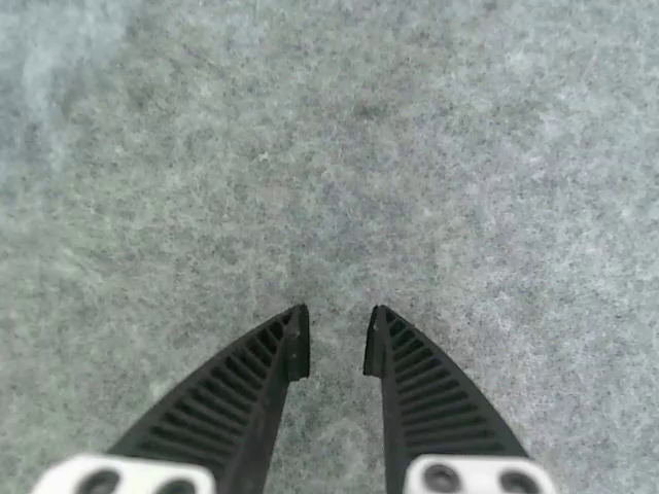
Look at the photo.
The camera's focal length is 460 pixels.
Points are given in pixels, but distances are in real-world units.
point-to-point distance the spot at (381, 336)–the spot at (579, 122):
0.102 metres
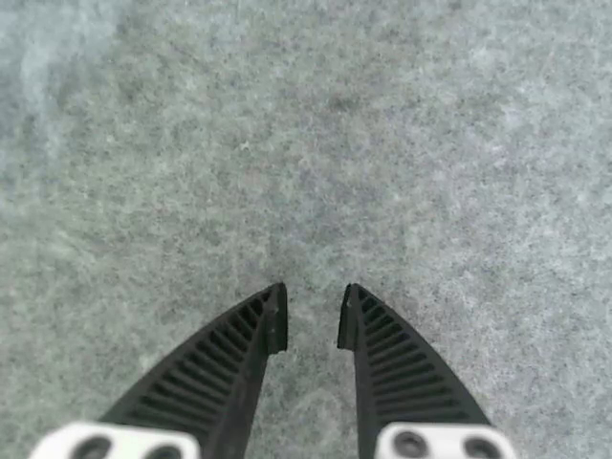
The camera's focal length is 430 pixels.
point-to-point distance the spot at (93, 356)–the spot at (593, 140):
0.182 metres
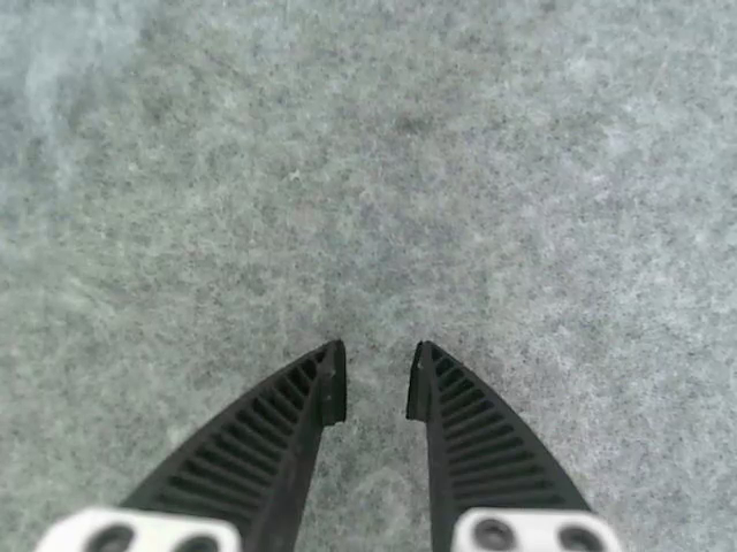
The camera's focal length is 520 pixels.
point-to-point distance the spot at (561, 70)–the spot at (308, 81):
0.074 metres
